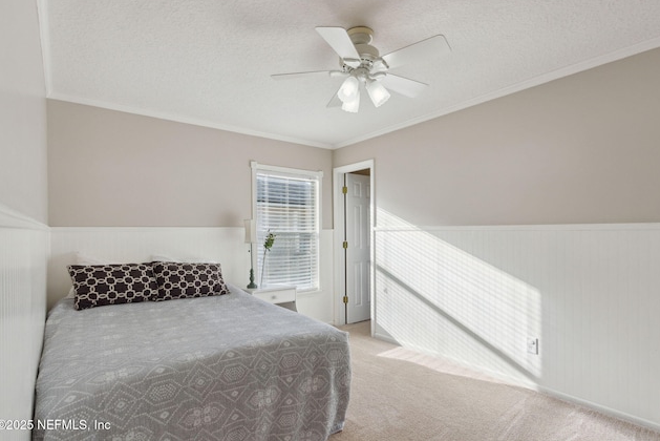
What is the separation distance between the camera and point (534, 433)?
2.23 m

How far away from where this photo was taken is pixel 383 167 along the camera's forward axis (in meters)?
4.19

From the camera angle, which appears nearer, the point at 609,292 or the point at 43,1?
the point at 43,1

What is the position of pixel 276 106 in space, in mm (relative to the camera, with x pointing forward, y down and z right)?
(3395, -1106, -521)

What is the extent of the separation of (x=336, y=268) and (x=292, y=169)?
1.48 m

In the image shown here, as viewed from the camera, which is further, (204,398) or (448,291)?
(448,291)

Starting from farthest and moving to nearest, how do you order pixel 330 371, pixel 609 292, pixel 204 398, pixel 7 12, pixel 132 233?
pixel 132 233 → pixel 609 292 → pixel 330 371 → pixel 204 398 → pixel 7 12

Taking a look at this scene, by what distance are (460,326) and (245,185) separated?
280cm

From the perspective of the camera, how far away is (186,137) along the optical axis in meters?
3.77

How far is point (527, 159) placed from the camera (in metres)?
2.91

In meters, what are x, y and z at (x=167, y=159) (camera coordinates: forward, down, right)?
(3.66, -0.64, -1.70)

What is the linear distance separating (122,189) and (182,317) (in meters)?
1.72

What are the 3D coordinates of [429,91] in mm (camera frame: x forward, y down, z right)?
(3079, -1133, 878)

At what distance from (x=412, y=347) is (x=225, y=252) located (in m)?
2.35

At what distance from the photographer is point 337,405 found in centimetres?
216

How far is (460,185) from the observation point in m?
3.40

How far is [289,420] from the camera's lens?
1.84 meters

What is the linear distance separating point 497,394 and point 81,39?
12.8ft

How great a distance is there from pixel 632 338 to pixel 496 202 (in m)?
1.34

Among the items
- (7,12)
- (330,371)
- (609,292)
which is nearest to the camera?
(7,12)

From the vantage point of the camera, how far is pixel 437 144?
3.62 meters

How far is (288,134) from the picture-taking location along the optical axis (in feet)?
14.5
